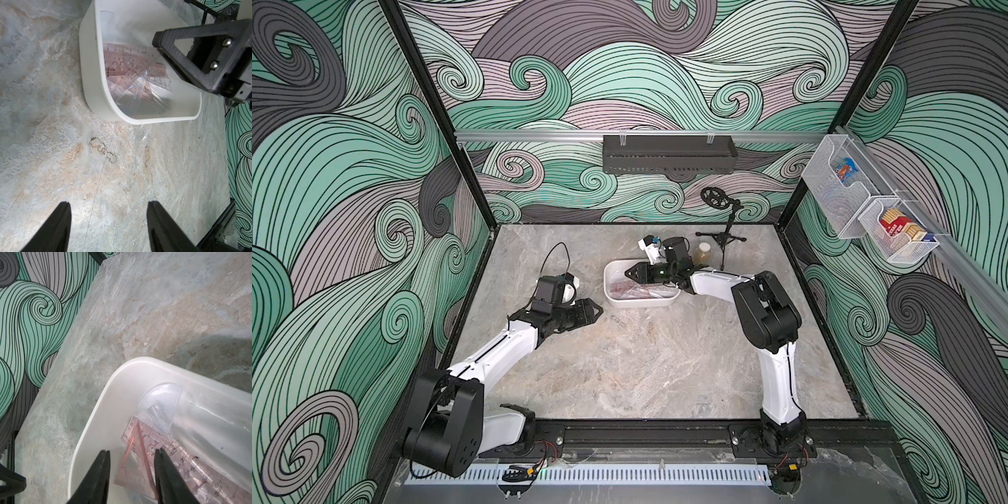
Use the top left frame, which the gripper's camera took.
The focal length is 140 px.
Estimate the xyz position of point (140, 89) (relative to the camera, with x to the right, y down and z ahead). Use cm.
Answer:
(2.6, -6.4, 27.1)

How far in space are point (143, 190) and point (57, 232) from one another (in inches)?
8.66

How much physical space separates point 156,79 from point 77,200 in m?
0.25

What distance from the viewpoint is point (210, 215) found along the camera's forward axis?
0.49 metres

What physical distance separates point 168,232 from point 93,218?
0.16 meters

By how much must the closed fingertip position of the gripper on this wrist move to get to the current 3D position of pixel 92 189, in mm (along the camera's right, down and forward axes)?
(-35, 31, 98)

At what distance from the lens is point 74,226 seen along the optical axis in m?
0.17

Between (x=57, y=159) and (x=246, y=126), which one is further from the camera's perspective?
(x=246, y=126)

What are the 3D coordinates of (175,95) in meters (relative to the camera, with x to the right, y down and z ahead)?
(0.107, -0.064, 0.333)

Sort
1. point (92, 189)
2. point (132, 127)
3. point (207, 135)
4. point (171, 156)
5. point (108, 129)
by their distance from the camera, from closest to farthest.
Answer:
point (92, 189)
point (108, 129)
point (132, 127)
point (171, 156)
point (207, 135)

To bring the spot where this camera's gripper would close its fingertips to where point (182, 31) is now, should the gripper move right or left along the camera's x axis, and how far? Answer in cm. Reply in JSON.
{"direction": "right", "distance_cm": 7.2}

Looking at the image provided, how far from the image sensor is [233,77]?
0.18m

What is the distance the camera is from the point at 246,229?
0.67m

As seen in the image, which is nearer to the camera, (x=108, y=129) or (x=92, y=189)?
(x=92, y=189)

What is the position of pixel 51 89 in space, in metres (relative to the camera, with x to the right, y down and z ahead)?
(-0.090, -0.041, 0.160)

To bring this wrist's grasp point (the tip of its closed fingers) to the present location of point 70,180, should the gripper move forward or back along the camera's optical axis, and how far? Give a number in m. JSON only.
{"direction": "forward", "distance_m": 0.077}

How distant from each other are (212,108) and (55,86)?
1.814ft

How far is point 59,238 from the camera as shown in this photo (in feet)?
0.23

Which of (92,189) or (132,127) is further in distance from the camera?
(132,127)

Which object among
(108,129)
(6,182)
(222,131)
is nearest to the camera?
(6,182)

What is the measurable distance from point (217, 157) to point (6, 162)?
0.63 meters

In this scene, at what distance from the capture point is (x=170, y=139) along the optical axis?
340 millimetres

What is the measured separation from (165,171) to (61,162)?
0.760ft

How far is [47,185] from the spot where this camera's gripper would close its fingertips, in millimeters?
98

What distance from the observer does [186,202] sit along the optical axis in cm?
38.0

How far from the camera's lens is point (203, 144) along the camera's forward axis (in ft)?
1.57

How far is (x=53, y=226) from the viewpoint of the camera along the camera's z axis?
2.62 inches
